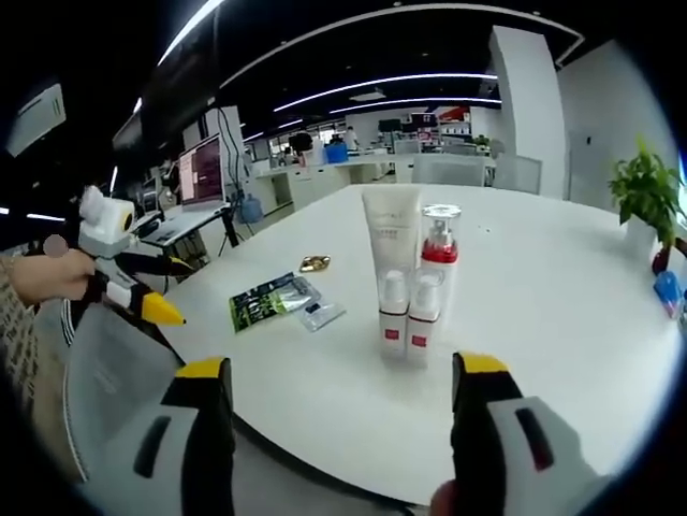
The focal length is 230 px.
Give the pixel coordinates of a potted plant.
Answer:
[647, 192]

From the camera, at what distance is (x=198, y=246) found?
73.85 inches

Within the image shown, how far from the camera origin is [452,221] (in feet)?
0.631

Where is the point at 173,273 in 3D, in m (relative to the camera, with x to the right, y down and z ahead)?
(-0.243, 0.024, 0.261)

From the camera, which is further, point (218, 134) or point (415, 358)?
point (218, 134)

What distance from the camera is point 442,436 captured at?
147 millimetres

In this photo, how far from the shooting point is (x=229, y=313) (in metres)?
0.373

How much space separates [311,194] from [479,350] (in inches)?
116.99

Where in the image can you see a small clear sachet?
[320, 313]

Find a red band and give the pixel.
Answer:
(440, 253)

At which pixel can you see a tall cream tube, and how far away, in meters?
[391,242], 0.228 meters

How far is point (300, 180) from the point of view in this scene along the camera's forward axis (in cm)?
298.0

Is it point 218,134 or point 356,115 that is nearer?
point 218,134

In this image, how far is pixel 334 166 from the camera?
8.636 ft

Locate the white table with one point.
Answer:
[558, 323]

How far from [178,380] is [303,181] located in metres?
3.117

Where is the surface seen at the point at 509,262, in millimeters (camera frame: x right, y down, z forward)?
(341, 11, 366)

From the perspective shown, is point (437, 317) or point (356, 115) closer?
point (437, 317)

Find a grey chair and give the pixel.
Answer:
(107,376)

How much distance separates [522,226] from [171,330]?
35.69 inches

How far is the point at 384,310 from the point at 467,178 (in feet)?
3.753

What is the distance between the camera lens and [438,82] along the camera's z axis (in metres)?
3.685

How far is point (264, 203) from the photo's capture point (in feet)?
12.015
